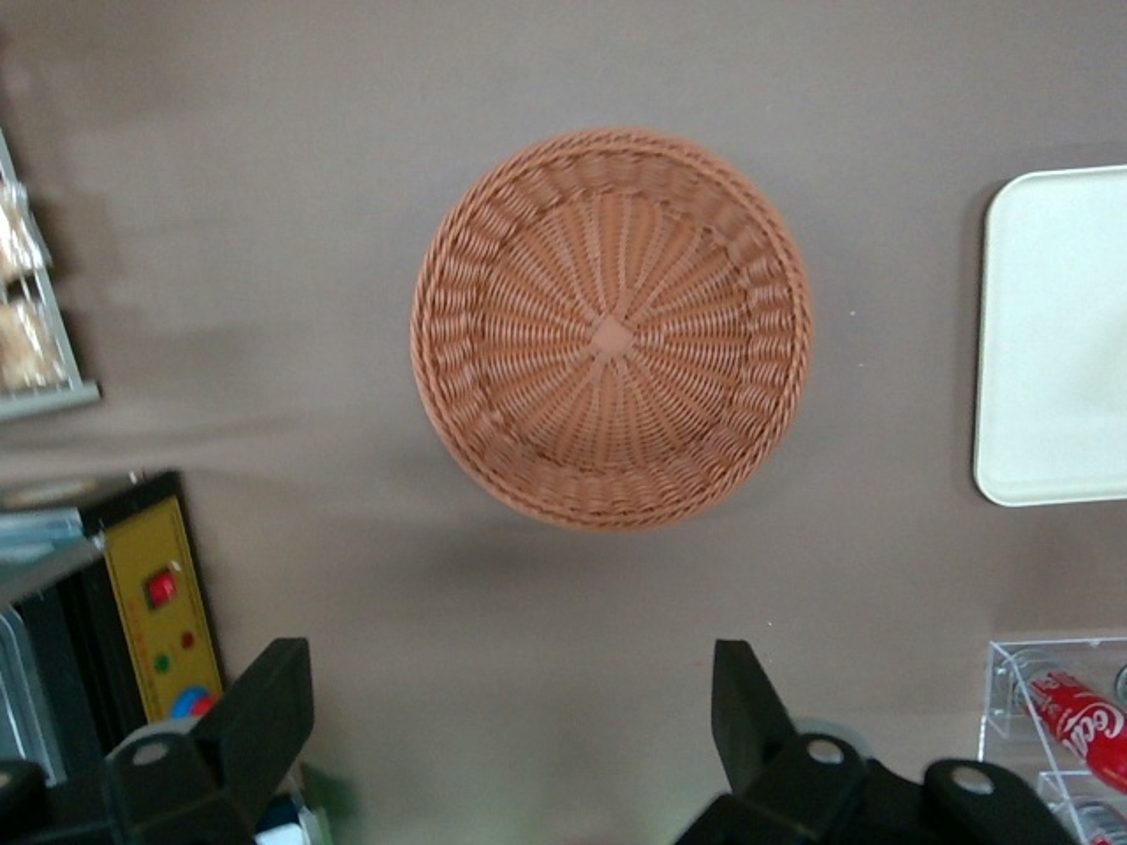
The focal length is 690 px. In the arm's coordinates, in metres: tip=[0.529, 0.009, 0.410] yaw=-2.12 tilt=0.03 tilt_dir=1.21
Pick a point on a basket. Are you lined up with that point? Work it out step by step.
Basket: pixel (611, 326)
Where the gripper would land: (564, 413)
Error right in the picture ≈ 0.038 m
Error up in the picture ≈ 0.069 m
Picture right, in the arm's axes = (cos(yaw), sin(yaw)) = (cos(-2.12), sin(-2.12)) = (-0.522, -0.853)
Picture up, in the arm's axes = (-sin(yaw), cos(yaw)) = (0.853, -0.522)
Move = error right · picture right + error up · picture up = 0.038 · (-0.522, -0.853) + 0.069 · (0.853, -0.522) = (0.039, -0.068) m
Goal = tip + move = (0.529, 0.009) + (0.039, -0.068) = (0.568, -0.059) m
Distance to move = √(0.039² + (-0.068)²) = 0.078 m
Lined up (within 0.02 m)? 0.078 ≥ 0.02, so no
